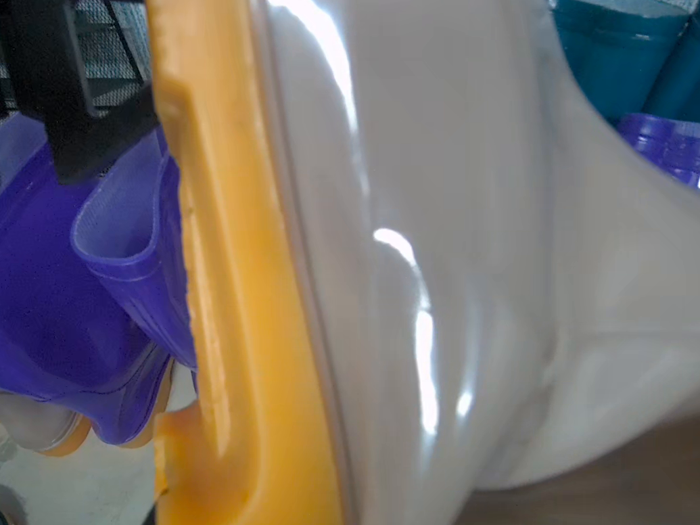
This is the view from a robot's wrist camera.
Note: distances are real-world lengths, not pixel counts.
Quick check: how far is pixel (x=664, y=100) from pixel (x=113, y=327)?

41.3 cm

Judging by depth only, is pixel (x=113, y=327) nearer to the viewer than pixel (x=176, y=500)?

No

Quick check: how far is pixel (x=176, y=500) from pixel (x=699, y=139)?

35.3 cm

Pixel (x=673, y=122) from pixel (x=685, y=319), distance?

29.0 cm

Estimate the camera's range to pixel (x=673, y=122).

31.5 cm

I need to know which of pixel (x=685, y=319) and pixel (x=699, y=139) is farther from the camera.

Pixel (x=699, y=139)

I need to know which is nearer the camera, pixel (x=664, y=100) or pixel (x=78, y=65).

Pixel (x=78, y=65)

